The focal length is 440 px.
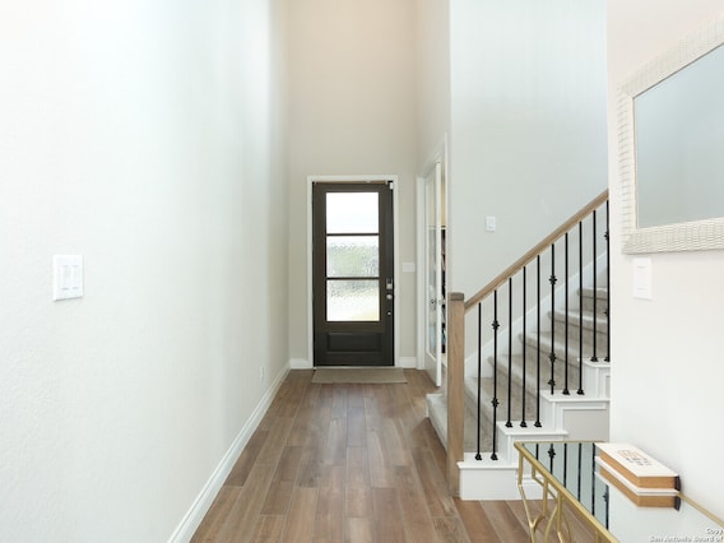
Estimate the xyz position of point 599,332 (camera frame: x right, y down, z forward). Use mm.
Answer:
(1510, 385, 2839)

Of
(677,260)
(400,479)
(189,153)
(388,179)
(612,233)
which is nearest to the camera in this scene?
(677,260)

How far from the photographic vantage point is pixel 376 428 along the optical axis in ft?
10.8

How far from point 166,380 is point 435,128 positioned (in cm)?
346

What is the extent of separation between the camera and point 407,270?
5.26 metres

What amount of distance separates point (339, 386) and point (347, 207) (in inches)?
83.3

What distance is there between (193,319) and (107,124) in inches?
38.3

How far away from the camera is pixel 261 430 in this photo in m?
3.25

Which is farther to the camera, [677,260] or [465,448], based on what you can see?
[465,448]

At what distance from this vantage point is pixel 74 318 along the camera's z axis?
1.14 m

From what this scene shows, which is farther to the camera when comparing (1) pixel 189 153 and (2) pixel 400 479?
(2) pixel 400 479

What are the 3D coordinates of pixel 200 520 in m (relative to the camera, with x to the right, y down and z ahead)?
(-0.76, 1.17, 2.05)

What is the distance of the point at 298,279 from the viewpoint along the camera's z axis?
5.24 meters

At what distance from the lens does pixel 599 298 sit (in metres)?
3.27

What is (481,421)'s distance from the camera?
288 cm

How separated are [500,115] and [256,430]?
10.3 feet

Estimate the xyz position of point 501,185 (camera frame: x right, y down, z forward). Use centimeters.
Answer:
(115, -71, 367)

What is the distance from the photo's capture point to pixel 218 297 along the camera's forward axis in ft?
7.92

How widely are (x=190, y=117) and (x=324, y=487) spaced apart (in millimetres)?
2013

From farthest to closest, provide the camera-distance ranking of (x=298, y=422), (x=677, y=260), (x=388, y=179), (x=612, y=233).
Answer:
(x=388, y=179) → (x=298, y=422) → (x=612, y=233) → (x=677, y=260)

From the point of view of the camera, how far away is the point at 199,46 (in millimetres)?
2123

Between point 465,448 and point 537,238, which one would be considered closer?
point 465,448

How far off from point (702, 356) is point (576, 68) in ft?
11.2
